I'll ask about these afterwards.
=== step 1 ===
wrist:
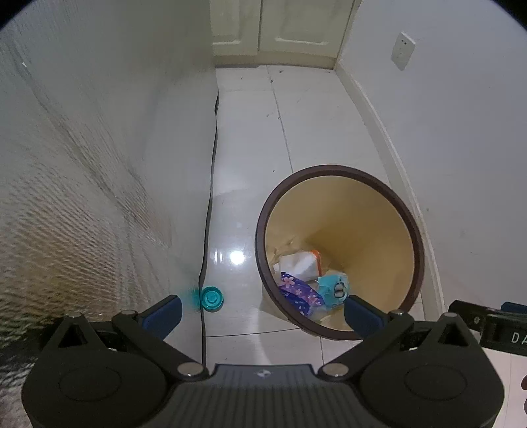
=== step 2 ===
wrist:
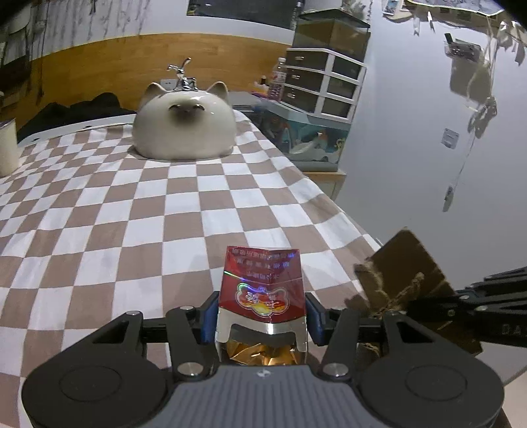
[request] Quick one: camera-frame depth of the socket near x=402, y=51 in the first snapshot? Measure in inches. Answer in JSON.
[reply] {"estimate_in": 18.1}
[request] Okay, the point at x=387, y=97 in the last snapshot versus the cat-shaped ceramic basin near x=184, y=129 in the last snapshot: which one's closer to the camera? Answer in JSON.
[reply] {"estimate": "cat-shaped ceramic basin near x=184, y=129 in the last snapshot"}
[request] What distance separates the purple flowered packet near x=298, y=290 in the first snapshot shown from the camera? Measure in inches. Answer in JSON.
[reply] {"estimate_in": 19.0}
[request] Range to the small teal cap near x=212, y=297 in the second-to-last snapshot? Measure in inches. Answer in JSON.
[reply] {"estimate_in": 20.3}
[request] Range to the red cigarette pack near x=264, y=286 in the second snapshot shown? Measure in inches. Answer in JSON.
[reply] {"estimate_in": 5.3}
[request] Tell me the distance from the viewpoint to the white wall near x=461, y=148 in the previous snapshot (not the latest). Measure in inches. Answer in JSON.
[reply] {"estimate_in": 15.0}
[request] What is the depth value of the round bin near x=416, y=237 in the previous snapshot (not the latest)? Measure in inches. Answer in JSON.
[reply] {"estimate_in": 12.5}
